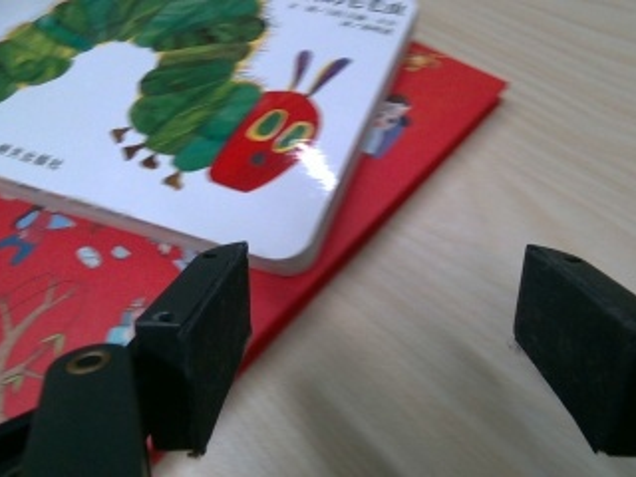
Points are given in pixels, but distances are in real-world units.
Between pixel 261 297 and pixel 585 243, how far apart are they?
10.0 centimetres

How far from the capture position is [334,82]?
149mm

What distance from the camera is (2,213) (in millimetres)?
150

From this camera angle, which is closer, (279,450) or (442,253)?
(279,450)

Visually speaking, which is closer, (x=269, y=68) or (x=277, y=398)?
(x=277, y=398)

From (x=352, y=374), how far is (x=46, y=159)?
0.117m

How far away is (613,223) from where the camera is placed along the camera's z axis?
131mm

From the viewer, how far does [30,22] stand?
0.604ft

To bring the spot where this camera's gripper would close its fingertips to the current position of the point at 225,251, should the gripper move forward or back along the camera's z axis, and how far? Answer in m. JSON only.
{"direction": "back", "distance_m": 0.025}

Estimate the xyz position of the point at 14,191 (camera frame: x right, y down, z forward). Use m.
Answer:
(-0.100, -0.015, 0.147)

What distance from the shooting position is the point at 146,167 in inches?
5.39

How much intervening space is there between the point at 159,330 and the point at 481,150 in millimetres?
130

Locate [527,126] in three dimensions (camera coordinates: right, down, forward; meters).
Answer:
(0.078, -0.042, 0.156)

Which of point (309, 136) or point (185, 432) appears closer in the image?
point (185, 432)

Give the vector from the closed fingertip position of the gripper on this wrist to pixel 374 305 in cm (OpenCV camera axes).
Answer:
(0.2, 1.3, 1.5)

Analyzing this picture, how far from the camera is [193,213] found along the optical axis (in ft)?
0.419

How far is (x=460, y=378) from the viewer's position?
0.113 m

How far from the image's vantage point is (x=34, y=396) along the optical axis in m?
0.115

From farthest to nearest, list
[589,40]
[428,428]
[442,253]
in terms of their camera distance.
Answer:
[589,40] > [442,253] > [428,428]

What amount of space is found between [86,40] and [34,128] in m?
0.047

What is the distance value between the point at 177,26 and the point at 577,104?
15.8 centimetres

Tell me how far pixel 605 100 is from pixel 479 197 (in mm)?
69

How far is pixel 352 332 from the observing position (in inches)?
4.85

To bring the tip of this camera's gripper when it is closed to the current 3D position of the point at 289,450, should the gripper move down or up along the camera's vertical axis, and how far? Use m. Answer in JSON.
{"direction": "down", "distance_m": 0.047}

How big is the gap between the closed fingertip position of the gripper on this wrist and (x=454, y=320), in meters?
0.031

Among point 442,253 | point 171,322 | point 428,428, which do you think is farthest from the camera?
point 442,253

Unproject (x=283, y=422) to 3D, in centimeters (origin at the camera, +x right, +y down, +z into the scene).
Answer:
(-0.9, 4.8, 11.3)
